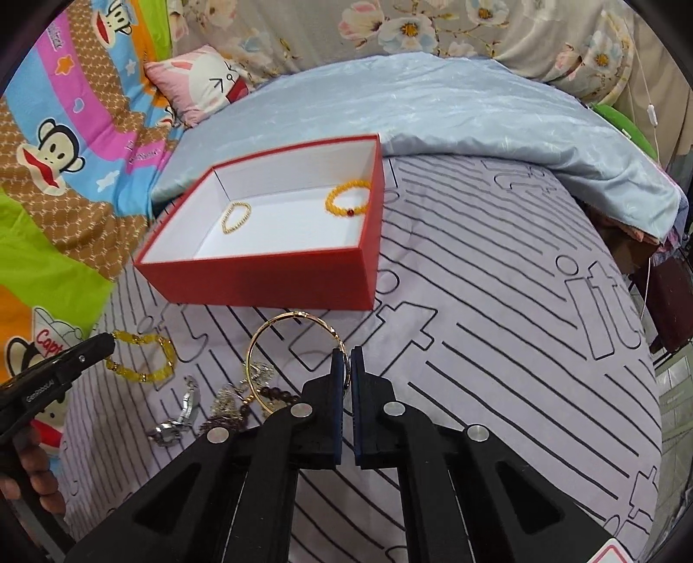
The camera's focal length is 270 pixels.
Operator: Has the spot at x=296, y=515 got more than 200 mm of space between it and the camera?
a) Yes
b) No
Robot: b
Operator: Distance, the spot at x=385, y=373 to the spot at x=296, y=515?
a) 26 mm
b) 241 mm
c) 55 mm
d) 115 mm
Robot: d
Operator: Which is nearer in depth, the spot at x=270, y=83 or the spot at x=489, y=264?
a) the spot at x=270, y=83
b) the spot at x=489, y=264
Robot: b
